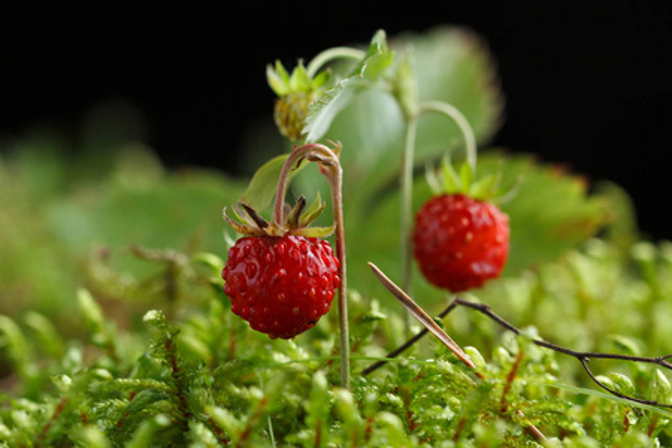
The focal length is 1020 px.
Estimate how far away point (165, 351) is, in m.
0.110
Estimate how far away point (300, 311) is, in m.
0.109
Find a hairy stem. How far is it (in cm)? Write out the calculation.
Location: (339, 233)
Edge pixels: (306, 144), (348, 386)
Apparent size = sqrt((348 - 306)^2 + (386 - 144)^2) = 246 px
Actual size ≈ 2.6 cm
Distance from the camera = focal length * actual size / apparent size = 1020 * 2.6 / 246 = 10.8 cm
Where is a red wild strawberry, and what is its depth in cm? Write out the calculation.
Location: (281, 272)
Edge pixels: (282, 338), (299, 199)
Apparent size = sqrt((299 - 282)^2 + (338 - 199)^2) = 140 px
Actual size ≈ 1.5 cm
Distance from the camera = focal length * actual size / apparent size = 1020 * 1.5 / 140 = 10.9 cm
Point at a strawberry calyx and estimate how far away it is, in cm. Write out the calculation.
Location: (282, 224)
Edge pixels: (226, 220), (333, 226)
Apparent size = sqrt((333 - 226)^2 + (226 - 220)^2) = 107 px
Actual size ≈ 1.2 cm
Distance from the camera = focal length * actual size / apparent size = 1020 * 1.2 / 107 = 11.4 cm
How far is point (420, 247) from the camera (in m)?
0.140
